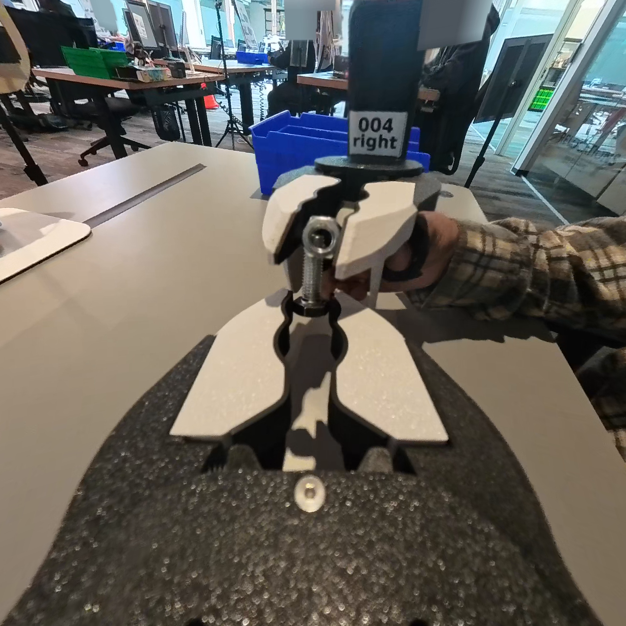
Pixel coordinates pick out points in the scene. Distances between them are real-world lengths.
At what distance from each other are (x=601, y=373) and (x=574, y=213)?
3.249 m

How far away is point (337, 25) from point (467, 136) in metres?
3.680

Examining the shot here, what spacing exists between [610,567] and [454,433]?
0.636 ft

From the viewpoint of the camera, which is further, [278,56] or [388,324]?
[278,56]

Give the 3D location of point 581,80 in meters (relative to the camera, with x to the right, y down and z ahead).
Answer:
(2.764, -2.401, 2.707)

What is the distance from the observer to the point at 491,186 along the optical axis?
9.717ft

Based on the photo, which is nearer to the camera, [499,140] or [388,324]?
[388,324]

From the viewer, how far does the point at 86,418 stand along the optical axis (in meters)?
0.184

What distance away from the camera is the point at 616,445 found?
248mm

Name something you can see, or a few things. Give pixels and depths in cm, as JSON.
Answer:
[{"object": "grey table", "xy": [136, 271], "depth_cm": 30.1}, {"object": "plaid sleeve", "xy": [508, 264], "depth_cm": 22.3}, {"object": "silver bolt", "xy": [309, 271], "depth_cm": 11.6}, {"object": "dark hex nut", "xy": [311, 308], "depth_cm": 12.4}, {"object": "blue bin", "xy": [305, 141], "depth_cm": 40.6}]

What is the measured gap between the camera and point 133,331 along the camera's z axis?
24.1 cm

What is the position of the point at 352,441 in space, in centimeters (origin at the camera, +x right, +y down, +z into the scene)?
(1.1, 3.5, 7.2)

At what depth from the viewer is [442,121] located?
155.4 cm

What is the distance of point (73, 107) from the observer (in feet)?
7.128

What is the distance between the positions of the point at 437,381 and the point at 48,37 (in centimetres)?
372.5

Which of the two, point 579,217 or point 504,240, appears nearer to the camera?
point 504,240

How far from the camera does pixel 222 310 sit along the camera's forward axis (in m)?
0.268

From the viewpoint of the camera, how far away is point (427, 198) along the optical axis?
0.128 meters
